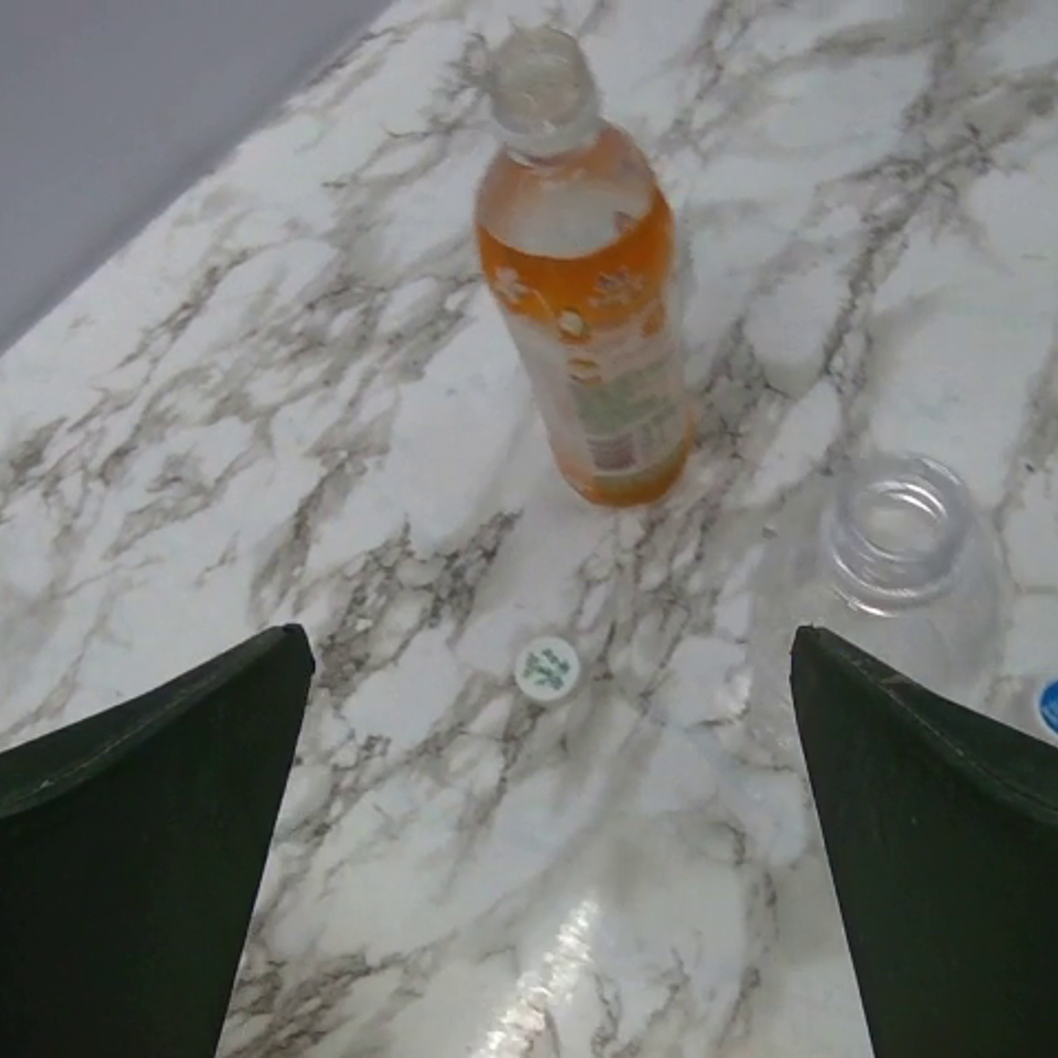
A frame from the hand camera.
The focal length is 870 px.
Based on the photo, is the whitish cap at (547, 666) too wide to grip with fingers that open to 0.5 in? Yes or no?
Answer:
Yes.
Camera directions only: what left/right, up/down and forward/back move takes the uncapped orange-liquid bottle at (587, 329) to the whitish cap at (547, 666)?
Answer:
Left: 0.7 in, then down: 4.8 in, then forward: 3.9 in.
